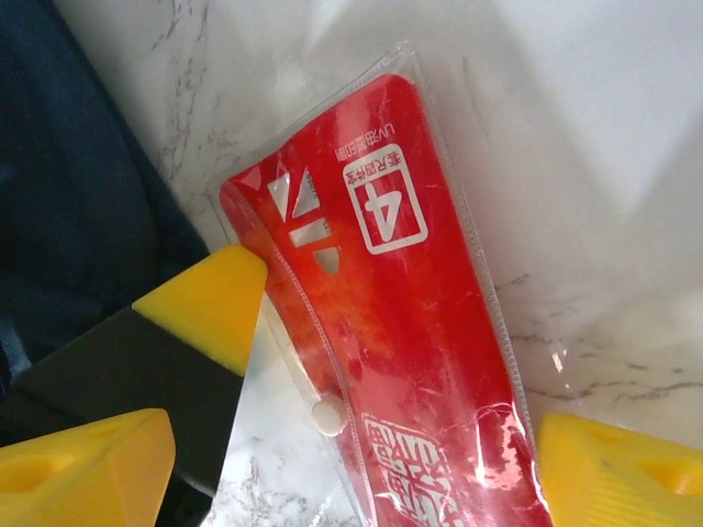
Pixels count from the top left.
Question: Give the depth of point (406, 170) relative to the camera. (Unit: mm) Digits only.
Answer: 92

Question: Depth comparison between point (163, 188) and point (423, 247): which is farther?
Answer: point (163, 188)

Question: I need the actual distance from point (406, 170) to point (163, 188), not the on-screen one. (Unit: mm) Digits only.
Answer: 107

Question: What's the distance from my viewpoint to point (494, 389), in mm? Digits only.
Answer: 99

